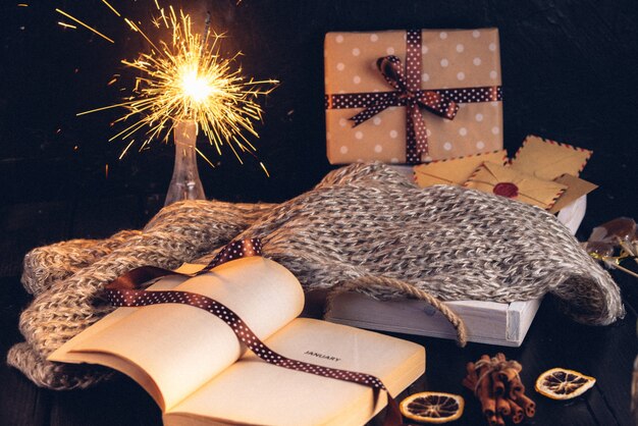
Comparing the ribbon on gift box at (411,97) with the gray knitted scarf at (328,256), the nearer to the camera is the gray knitted scarf.
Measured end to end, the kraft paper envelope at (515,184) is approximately 0.11 m.
